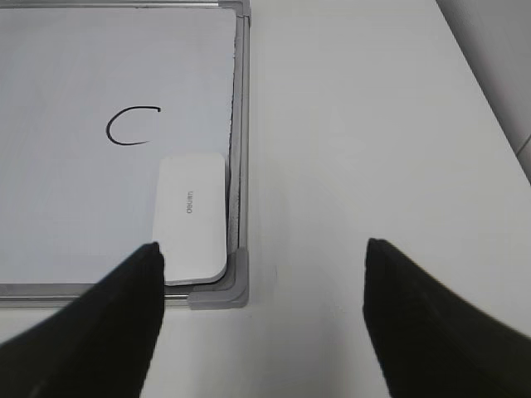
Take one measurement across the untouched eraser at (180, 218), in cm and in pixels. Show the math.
Real span ≈ 6.5 cm
Opposite edges: (154, 218), (227, 219)
Span in the image = √((227 − 154)² + (219 − 218)²) = 73 px
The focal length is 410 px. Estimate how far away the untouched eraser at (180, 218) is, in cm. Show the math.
Distance = focal length × real span ÷ span in the image = 410 × 6.5 ÷ 73 = 36.5 cm
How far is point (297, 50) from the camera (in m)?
0.541
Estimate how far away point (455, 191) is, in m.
0.406
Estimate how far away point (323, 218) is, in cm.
38.6
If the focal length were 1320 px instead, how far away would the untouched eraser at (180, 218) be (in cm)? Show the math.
Distance = focal length × real span ÷ span in the image = 1320 × 6.5 ÷ 73 = 117.5 cm
